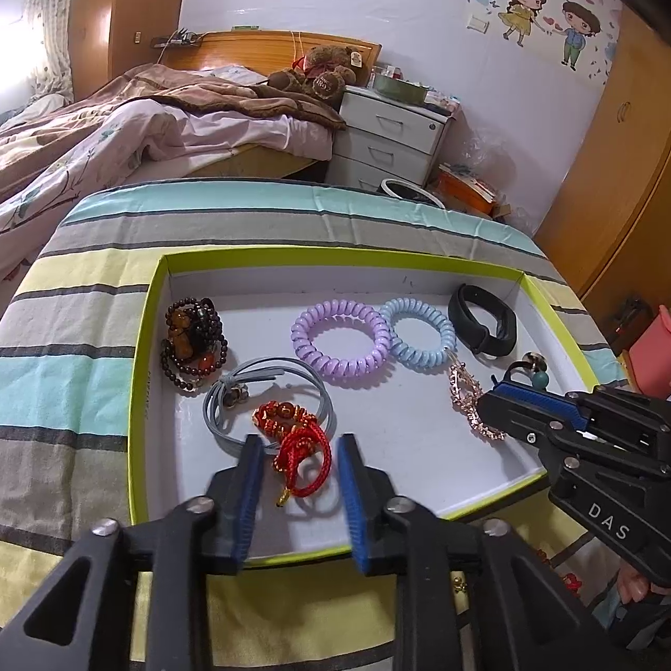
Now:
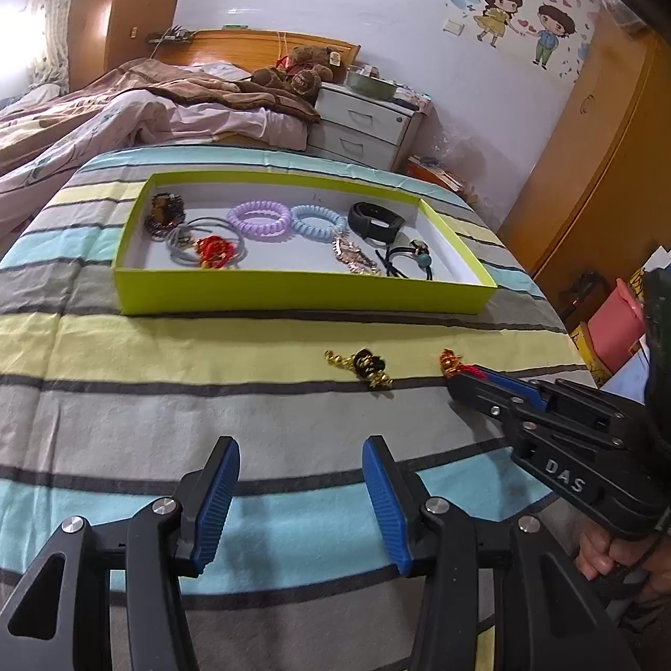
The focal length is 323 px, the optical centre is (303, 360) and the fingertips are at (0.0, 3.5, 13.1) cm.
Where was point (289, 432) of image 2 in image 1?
out of view
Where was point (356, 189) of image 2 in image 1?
[454, 266]
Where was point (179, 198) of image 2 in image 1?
[212, 309]
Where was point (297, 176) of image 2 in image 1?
[377, 248]
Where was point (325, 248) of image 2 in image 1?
[437, 386]
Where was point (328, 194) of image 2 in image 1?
[421, 275]
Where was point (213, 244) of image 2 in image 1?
[297, 437]
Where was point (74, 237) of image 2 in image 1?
[53, 378]
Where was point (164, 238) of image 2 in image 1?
[196, 389]
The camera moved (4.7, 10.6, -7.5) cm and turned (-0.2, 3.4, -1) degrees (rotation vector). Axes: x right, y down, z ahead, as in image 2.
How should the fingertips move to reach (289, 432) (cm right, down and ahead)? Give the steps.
Match in image 1: out of view, so can't triangulate
Depth by eye ≈ 15.5 cm
Right of the camera = (x − centre x) × depth ÷ focal length = (289 − 303) × 15.5 ÷ 323 = -0.7 cm
Down from the camera = (y − centre y) × depth ÷ focal length = (432 − 360) × 15.5 ÷ 323 = 3.5 cm
Offset = (right, down, depth) − fingertips = (-0.7, 3.5, 15.5) − (0.0, 3.5, 13.1) = (-0.7, 0.0, 2.4) cm
Is that point where the fingertips would close? no
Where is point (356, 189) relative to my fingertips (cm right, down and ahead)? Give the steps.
Match in image 1: (454, 266)
Lens distortion: too large to triangulate
Depth by eye ≈ 29.2 cm
Right of the camera ≈ 5.4 cm
Down from the camera ≈ -17.4 cm
Offset = (right, down, depth) − fingertips = (5.4, -17.4, 29.2) − (0.0, 3.5, 13.1) = (5.4, -20.9, 16.1) cm
Is that point where the fingertips would close? no
